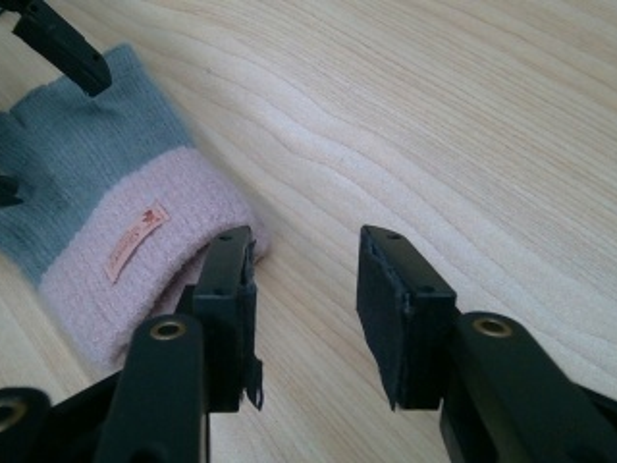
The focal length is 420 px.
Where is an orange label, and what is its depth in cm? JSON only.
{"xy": [153, 217], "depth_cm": 15.4}
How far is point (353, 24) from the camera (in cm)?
22.3
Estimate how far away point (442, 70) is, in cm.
20.4
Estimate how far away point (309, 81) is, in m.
0.213
